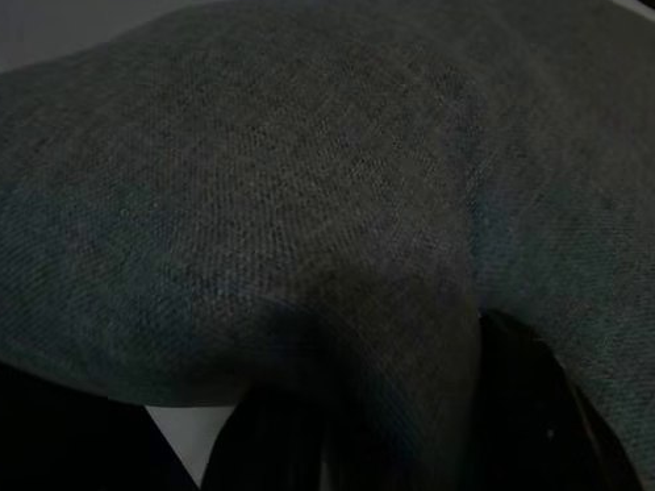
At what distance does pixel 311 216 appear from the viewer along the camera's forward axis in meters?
0.079

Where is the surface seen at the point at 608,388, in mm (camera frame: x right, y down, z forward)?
(50, 26, 91)

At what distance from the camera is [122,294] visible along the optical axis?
0.255 ft

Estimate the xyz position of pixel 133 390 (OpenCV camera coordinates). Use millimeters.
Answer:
(-30, 23, 85)

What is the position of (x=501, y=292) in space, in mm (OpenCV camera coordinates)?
(34, 9, 103)

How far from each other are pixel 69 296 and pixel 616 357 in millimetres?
93

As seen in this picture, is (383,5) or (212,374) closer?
(212,374)

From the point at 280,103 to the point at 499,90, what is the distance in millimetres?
52

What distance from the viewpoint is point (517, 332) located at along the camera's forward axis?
0.081 m

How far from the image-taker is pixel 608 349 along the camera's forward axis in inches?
3.78

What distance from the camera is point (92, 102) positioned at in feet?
0.314

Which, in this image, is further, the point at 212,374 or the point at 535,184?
the point at 535,184

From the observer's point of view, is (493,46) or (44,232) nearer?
(44,232)

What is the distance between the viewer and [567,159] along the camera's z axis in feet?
0.375

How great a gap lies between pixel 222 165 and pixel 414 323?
0.124 ft

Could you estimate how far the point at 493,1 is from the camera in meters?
0.152

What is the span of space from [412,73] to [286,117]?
0.102ft

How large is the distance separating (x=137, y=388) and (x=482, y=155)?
76 millimetres

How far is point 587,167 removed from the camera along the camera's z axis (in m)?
0.115

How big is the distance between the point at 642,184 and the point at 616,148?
0.011m

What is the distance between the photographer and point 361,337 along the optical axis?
2.77 inches
